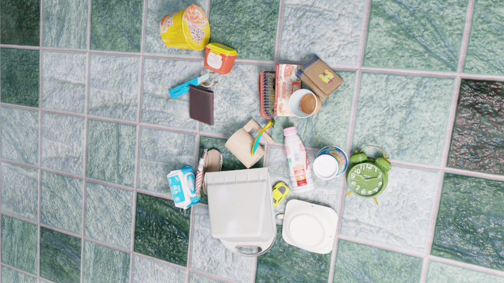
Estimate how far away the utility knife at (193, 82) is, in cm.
119.7
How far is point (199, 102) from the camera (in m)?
1.18
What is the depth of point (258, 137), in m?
1.08
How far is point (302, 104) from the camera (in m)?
0.99
